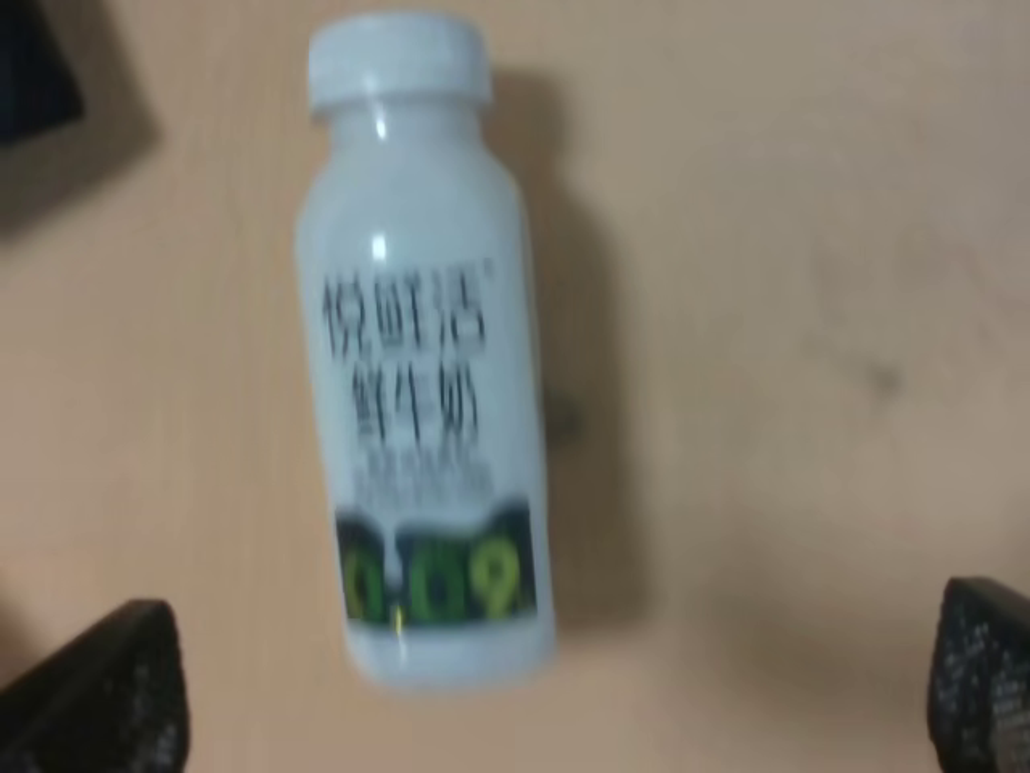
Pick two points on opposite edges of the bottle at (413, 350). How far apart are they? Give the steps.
Physical span ≈ 5.1 cm
Endpoints: (309, 361), (536, 339)
Span in pixels = sqrt((536 - 309)^2 + (361 - 339)^2) = 228 px
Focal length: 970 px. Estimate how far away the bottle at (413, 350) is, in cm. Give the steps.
Distance = focal length * physical span / span in pixels = 970 * 5.1 / 228 = 21.7 cm
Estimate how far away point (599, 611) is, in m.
0.274
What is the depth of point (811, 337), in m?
0.268
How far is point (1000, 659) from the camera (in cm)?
10.6
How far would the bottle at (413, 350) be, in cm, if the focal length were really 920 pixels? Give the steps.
Distance = focal length * physical span / span in pixels = 920 * 5.1 / 228 = 20.6 cm
